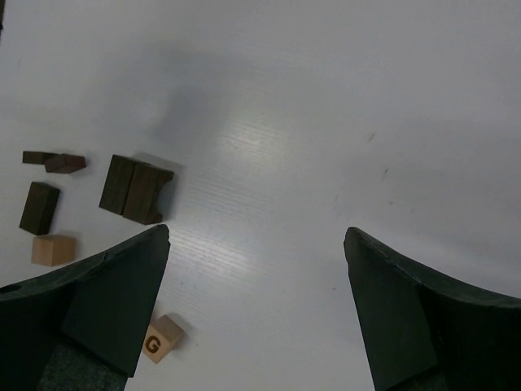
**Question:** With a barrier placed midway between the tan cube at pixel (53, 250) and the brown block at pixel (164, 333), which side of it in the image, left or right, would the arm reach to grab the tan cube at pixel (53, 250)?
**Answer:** left

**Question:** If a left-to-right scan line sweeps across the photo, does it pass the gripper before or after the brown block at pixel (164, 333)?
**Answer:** after

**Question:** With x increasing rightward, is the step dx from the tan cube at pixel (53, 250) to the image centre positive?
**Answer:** yes

